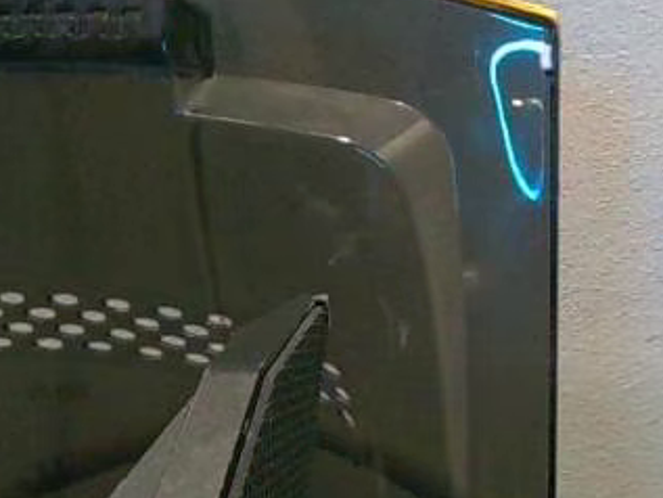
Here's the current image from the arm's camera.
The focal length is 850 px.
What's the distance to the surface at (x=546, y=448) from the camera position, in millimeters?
277 mm
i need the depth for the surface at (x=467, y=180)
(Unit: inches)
11.0 in
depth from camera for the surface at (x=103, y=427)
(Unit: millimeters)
354 mm
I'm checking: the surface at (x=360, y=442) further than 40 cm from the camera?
No
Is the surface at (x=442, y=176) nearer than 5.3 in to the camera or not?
No
